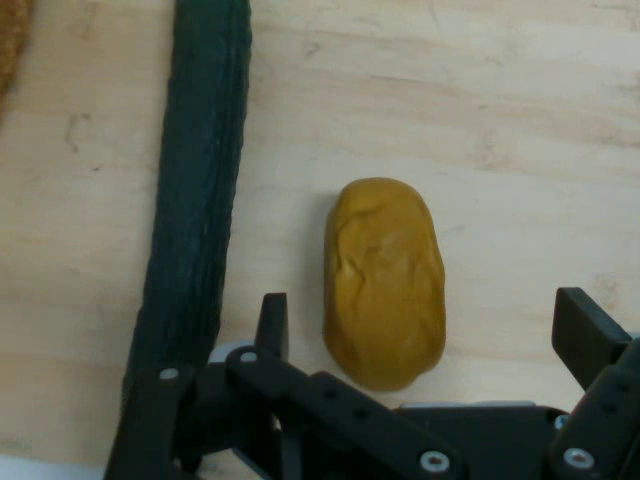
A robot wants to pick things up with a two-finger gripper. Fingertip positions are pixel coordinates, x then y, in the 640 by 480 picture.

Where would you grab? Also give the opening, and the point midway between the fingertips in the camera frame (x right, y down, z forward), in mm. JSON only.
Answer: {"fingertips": [[303, 283], [457, 292]], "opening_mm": 71, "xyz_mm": [27, 22, 277]}

